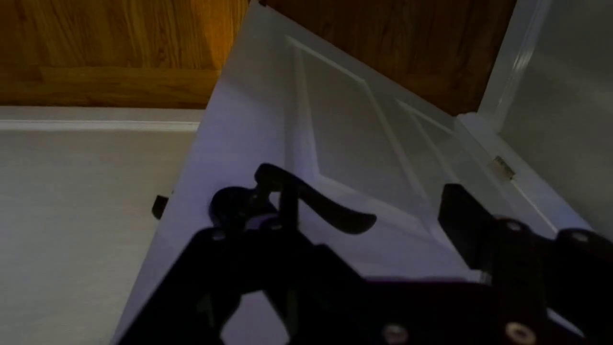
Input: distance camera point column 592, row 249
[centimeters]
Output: Looks like 10.8 cm.
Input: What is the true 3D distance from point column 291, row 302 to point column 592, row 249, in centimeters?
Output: I get 9.3 cm.
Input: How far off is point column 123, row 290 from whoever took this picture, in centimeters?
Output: Roughly 66.1 cm from the viewpoint.
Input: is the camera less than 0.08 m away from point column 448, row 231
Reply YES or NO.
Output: NO
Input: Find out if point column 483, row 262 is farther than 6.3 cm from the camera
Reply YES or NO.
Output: YES
